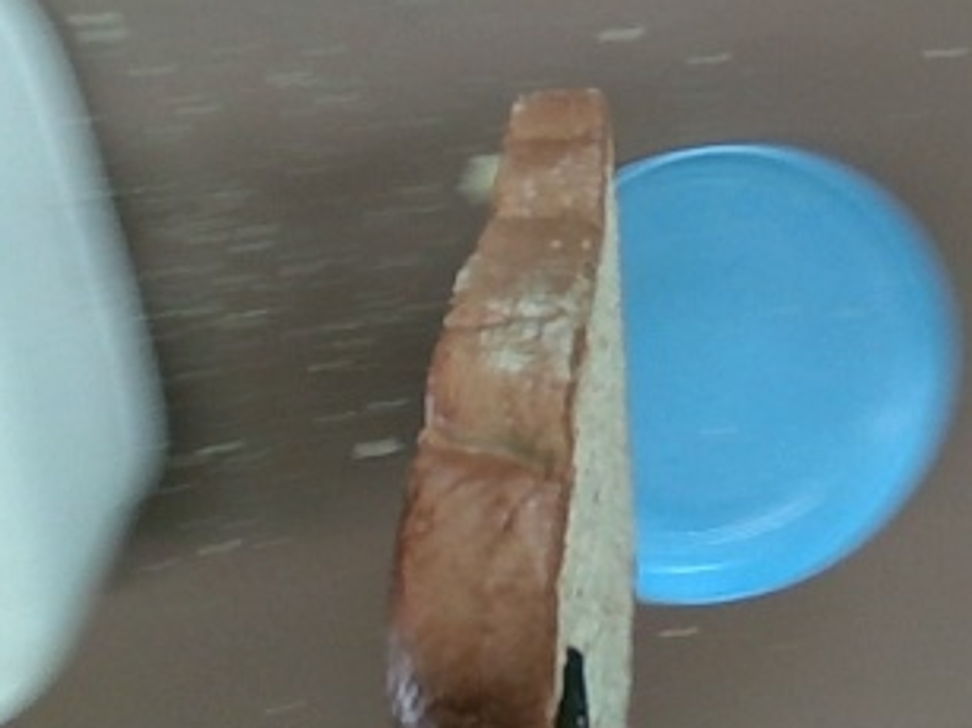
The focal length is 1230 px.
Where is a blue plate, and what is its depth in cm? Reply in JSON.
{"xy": [793, 318], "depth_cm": 51.8}
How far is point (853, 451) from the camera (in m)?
0.533
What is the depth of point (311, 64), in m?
0.465
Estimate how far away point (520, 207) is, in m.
0.172
